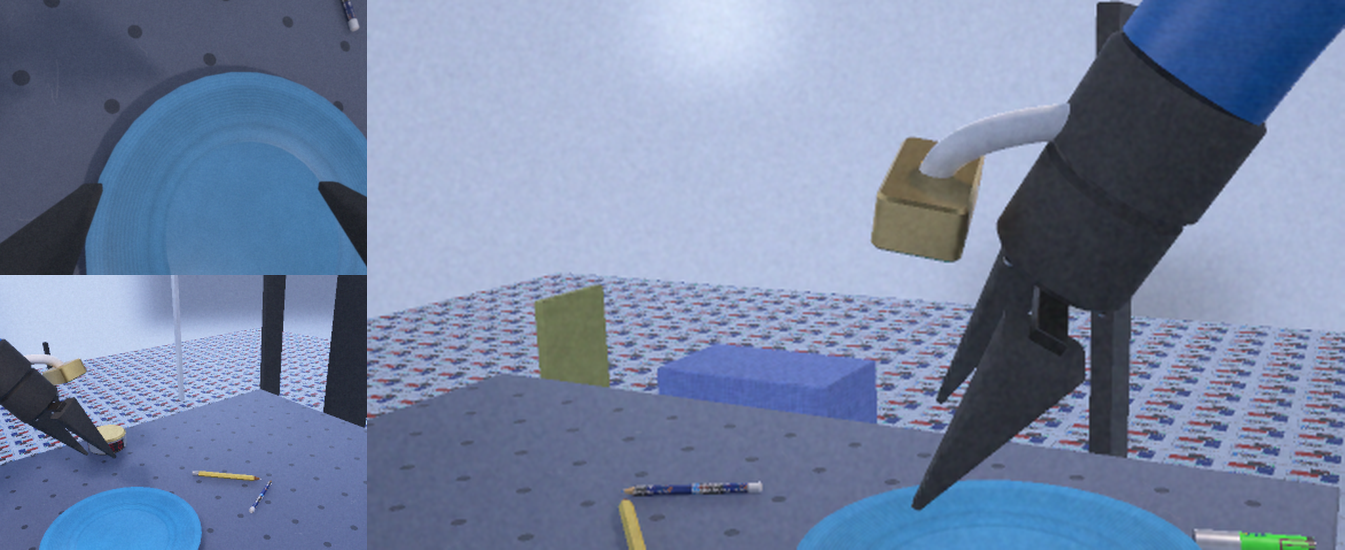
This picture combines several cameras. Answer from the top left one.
<question>Looking at this photo, what's the depth of the surface at (317, 198)?</question>
<answer>250 mm</answer>
<question>The surface at (236, 236) is how far from the plate seen at (231, 190)?</question>
<answer>31 mm</answer>
<question>Report the depth value at the plate seen at (231, 190).</question>
<answer>231 mm</answer>
<question>need distance the surface at (294, 101) to the surface at (137, 152)</question>
<answer>126 mm</answer>
<question>Is the surface at (92, 84) out past 520 mm from the camera? Answer yes or no.</question>
<answer>no</answer>
<question>Could you estimate how far the surface at (219, 68) is from the camera?</question>
<answer>252 mm</answer>
<question>Measure how far the surface at (92, 84) and the surface at (152, 92) are from each other.</question>
<answer>41 mm</answer>
